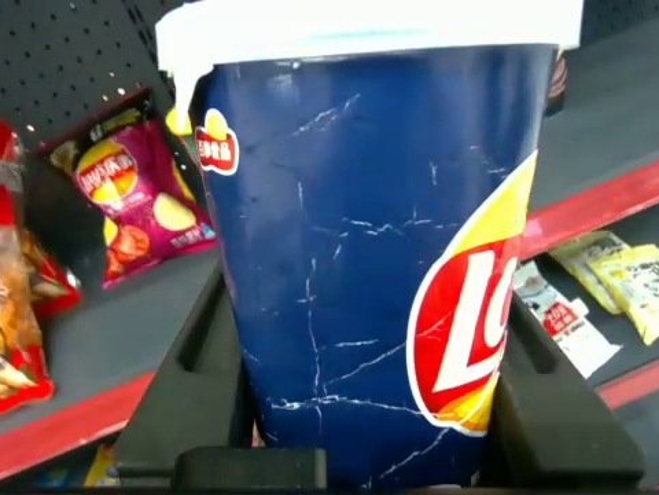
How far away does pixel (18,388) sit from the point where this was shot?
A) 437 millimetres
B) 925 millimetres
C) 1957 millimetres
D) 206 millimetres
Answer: A
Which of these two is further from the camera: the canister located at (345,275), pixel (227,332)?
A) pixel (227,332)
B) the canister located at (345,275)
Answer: A
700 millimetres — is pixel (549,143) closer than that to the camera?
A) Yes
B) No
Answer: A
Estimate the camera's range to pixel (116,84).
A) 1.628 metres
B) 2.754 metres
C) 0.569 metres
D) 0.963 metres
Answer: C
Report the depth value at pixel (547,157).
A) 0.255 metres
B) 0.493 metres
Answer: B
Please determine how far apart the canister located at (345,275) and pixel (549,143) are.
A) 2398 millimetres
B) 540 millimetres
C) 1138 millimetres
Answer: B
